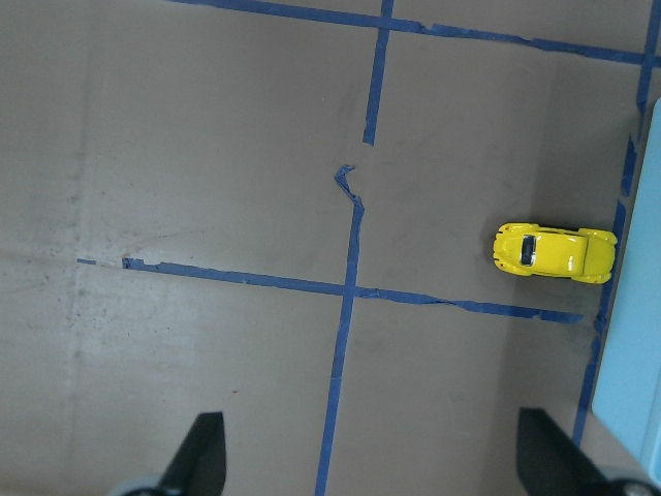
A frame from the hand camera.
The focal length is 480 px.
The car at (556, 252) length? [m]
0.104 m

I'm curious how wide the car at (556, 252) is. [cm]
4.1 cm

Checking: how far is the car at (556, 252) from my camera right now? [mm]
403 mm

